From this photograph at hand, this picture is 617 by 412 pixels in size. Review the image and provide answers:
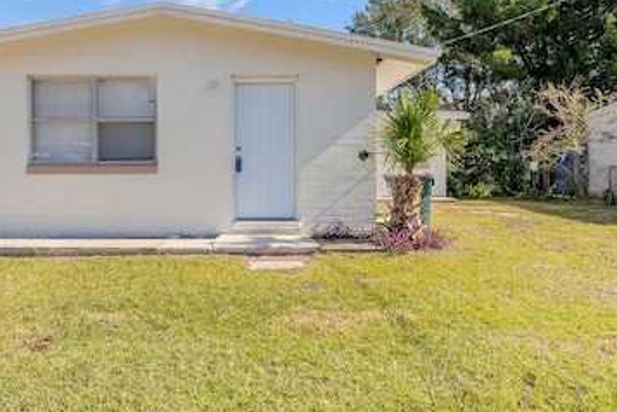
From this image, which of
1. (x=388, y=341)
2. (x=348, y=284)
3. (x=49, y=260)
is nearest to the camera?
(x=388, y=341)

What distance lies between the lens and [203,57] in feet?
23.7

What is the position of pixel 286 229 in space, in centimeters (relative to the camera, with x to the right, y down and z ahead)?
(-37, 33, 762)

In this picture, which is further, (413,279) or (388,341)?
(413,279)

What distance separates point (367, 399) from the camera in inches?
114

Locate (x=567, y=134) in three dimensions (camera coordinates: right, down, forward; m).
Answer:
(7.55, -2.16, 15.23)

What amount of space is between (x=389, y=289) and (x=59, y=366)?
3051 millimetres

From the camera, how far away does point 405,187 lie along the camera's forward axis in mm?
7185

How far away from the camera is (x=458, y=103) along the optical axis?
900 inches

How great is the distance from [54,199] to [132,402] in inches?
215

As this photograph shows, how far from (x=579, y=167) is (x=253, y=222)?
42.7 feet

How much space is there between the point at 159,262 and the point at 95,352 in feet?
9.14

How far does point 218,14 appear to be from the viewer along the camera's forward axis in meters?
6.80

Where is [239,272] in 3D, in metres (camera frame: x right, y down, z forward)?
(-0.79, 0.73, 5.65)

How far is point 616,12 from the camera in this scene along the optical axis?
17971mm

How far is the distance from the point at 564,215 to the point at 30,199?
10723 mm

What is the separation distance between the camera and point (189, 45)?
718cm

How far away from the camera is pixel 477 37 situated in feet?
60.4

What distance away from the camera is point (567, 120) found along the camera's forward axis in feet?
50.7

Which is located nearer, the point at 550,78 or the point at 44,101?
the point at 44,101

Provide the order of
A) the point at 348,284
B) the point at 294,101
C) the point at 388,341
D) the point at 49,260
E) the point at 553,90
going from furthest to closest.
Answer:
the point at 553,90 > the point at 294,101 > the point at 49,260 > the point at 348,284 > the point at 388,341

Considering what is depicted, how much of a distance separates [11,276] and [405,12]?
885 inches

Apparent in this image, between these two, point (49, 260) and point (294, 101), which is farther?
point (294, 101)
